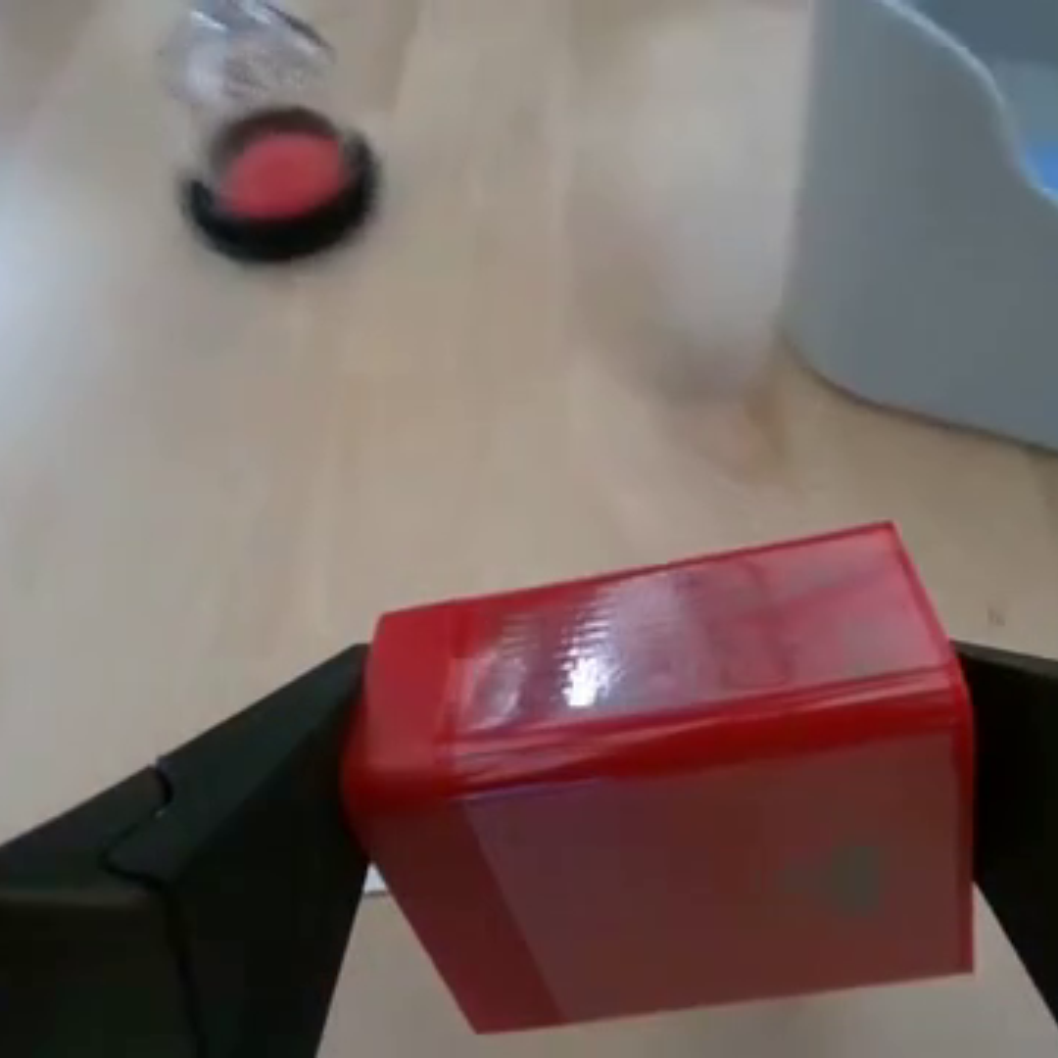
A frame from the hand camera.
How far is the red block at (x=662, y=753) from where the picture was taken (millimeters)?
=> 78
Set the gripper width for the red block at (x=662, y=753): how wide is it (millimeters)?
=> 52
